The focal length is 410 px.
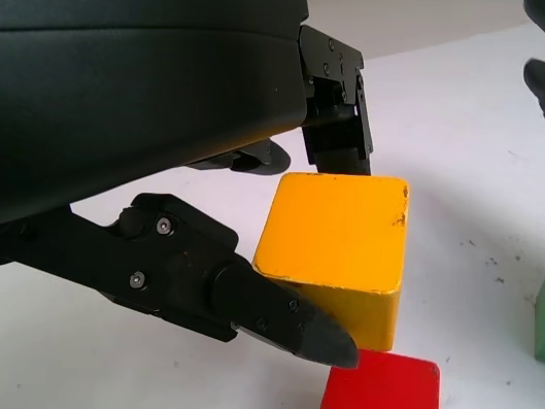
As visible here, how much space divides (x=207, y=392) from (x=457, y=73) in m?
0.37

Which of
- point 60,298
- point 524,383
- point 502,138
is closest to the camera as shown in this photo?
point 524,383

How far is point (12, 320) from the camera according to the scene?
234 mm

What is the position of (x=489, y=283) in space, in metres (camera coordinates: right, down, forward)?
(0.125, 0.046, 0.230)

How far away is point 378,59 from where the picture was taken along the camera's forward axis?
0.43 meters

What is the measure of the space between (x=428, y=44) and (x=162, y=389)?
1.409 feet

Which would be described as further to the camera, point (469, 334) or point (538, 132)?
point (538, 132)

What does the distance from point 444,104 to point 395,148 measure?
0.08 m

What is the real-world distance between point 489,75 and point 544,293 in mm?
264

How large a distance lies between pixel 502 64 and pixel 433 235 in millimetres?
253

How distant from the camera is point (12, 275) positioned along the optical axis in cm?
25.8

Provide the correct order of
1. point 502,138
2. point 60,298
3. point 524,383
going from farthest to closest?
point 502,138, point 60,298, point 524,383

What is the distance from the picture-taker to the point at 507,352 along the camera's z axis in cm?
20.1

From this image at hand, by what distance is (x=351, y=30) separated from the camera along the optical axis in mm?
485

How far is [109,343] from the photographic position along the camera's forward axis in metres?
0.22

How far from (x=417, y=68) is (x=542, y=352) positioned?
30.2cm

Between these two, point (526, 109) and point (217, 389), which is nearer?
point (217, 389)

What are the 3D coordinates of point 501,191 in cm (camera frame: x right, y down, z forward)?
(16.0, -0.9, 28.2)

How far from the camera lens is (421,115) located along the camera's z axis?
353 mm

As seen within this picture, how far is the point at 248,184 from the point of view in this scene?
1.017ft

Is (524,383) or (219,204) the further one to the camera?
(219,204)

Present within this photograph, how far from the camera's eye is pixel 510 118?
1.124ft

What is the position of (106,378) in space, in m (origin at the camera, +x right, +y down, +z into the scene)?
(-0.086, 0.091, 0.206)
